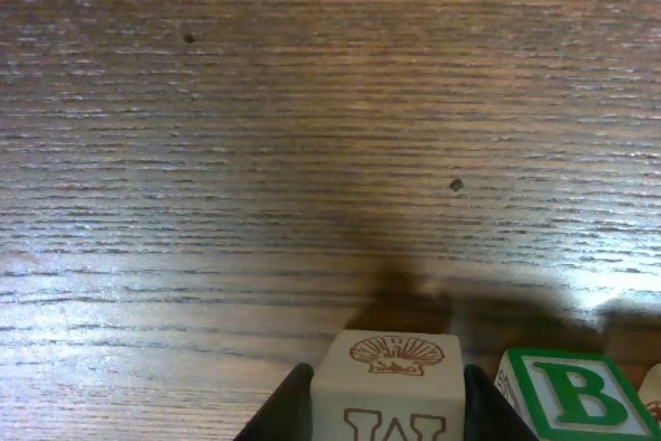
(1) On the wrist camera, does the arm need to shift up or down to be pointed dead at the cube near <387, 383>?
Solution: up
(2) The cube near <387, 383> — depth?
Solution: around 8cm
